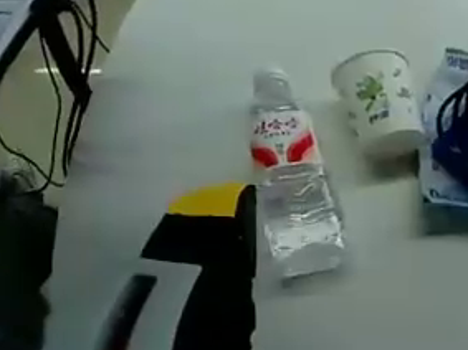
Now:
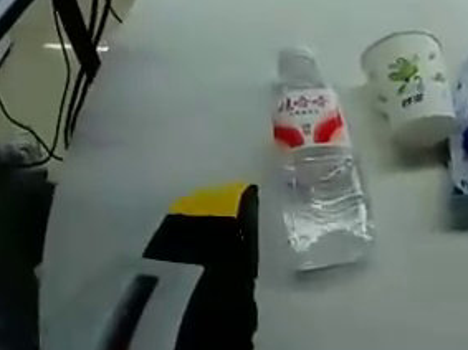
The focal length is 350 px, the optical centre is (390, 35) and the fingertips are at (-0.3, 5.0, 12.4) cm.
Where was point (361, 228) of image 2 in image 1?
[336, 238]
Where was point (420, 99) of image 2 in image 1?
[386, 116]
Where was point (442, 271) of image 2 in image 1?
[416, 275]
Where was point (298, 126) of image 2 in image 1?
[272, 147]
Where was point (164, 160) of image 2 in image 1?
[153, 182]
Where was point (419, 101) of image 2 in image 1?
[385, 117]
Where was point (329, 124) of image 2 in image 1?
[300, 144]
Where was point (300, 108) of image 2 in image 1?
[273, 130]
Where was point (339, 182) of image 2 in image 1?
[313, 196]
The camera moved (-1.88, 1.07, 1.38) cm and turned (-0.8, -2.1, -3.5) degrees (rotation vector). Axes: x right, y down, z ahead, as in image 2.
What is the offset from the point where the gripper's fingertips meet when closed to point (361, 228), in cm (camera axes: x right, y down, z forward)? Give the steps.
Match in image 1: (336, 238)
Lens distortion: too large to triangulate
Estimated depth ≈ 19.5 cm
Right of the camera ≈ -1.8 cm
Down from the camera ≈ 12.2 cm
From the fingertips = (right, down, depth) - fingertips = (-1.8, 12.2, 19.5) - (-0.3, 5.0, 12.4) = (-1.5, 7.2, 7.1) cm
Between the fingers? no
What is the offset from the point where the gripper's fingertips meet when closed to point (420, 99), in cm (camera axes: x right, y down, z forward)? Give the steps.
Match in image 1: (386, 116)
Lens distortion: small
Corrected for the turn = (386, 116) rotated by (0.8, 2.1, 3.5) degrees = (394, 111)
Shift in x = 394 - 420 = -26 px
Pixels from centre = 394 - 390 = 4 px
Depth = (focal length * move right - pixels from centre * move ahead) / shift = (350 * (-1.88) - 4 * 1.38) / (-26) = (-658 - 5.52) / (-26) = -663.52 / (-26) = 25.5 cm
Right of the camera = (x - centre x) * depth / focal length = (420 - 390) * 25.5 / 350 = 2.2 cm
Down from the camera = (y - centre y) * depth / focal length = (99 - 35) * 25.5 / 350 = 4.7 cm
From the fingertips = (right, down, depth) - fingertips = (2.2, 4.7, 25.5) - (-0.3, 5.0, 12.4) = (2.5, -0.3, 13.1) cm
Between the fingers? no
